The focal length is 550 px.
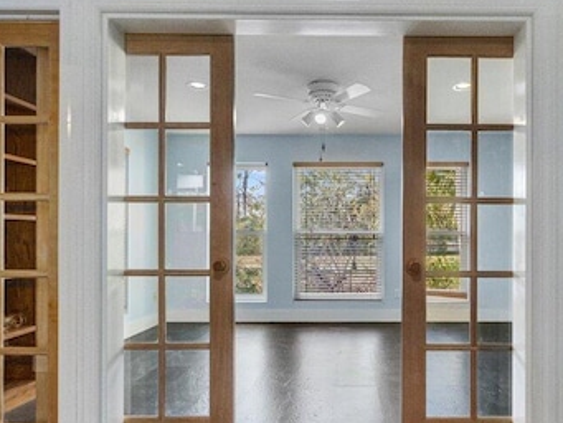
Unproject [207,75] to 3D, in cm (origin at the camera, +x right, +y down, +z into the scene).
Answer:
(-34, -65, 273)

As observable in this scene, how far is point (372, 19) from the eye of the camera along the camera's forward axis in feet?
7.92

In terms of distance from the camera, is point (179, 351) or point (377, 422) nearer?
point (179, 351)

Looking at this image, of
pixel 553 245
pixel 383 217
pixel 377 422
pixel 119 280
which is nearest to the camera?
pixel 553 245

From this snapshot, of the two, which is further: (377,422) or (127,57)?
(377,422)

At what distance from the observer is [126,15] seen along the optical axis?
254 cm

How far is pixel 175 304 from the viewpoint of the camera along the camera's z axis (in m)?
2.73

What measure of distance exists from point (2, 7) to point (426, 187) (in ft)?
6.67

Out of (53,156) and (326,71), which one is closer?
(53,156)

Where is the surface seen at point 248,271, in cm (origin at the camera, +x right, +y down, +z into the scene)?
(-43, 84, 777)

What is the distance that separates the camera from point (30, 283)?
2.66 meters

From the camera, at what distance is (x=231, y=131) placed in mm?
2686

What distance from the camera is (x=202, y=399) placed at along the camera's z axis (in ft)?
8.76

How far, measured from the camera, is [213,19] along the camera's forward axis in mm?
2503

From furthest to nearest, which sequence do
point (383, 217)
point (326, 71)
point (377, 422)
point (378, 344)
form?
point (383, 217)
point (378, 344)
point (326, 71)
point (377, 422)

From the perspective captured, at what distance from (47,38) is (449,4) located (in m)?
1.80

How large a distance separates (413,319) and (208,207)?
1115mm

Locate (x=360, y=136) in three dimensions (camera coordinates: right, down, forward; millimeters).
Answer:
(1102, -1024, 7484)

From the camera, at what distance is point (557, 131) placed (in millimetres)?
2270

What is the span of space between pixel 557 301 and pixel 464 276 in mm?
454

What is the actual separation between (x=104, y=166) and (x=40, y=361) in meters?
0.93

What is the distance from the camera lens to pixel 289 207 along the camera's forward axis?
7595mm

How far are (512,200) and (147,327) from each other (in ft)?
6.06
